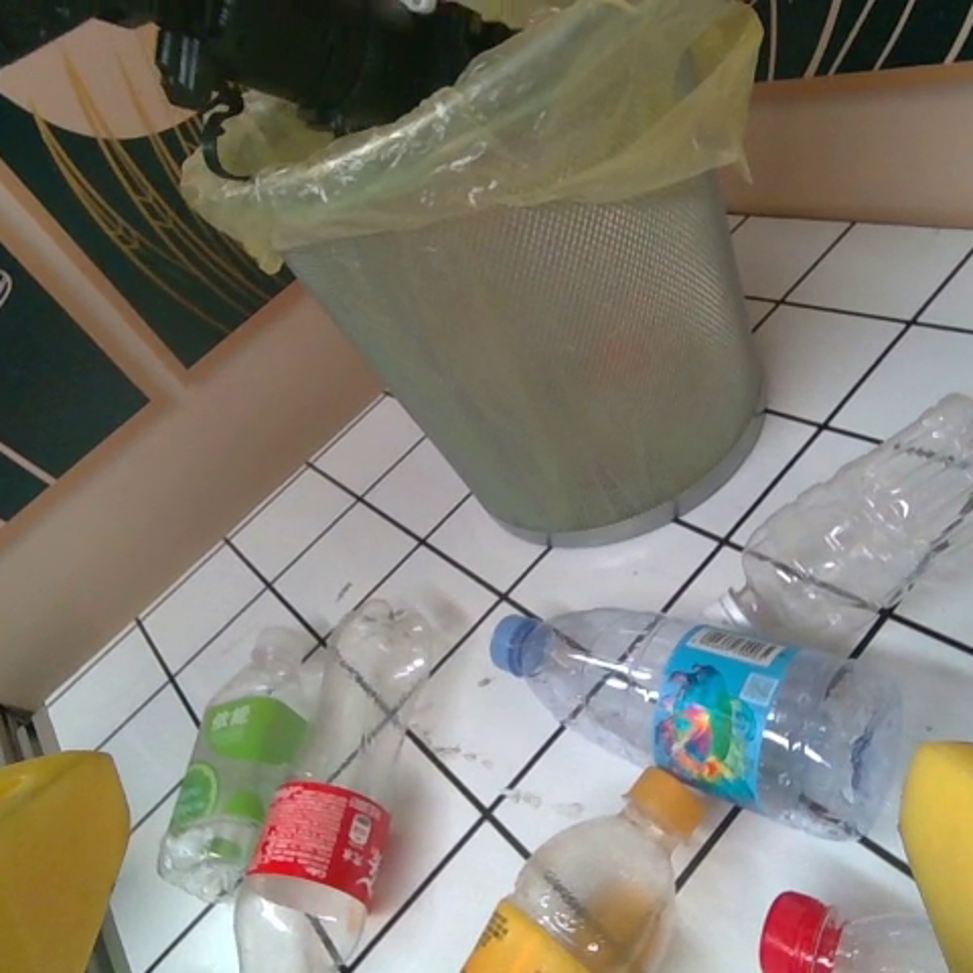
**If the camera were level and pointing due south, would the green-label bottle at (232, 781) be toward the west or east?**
east

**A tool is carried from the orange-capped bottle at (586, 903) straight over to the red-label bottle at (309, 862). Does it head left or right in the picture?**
left

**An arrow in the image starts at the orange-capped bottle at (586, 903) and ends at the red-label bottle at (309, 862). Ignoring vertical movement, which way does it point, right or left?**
left

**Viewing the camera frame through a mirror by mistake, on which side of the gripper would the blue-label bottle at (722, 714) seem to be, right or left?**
left

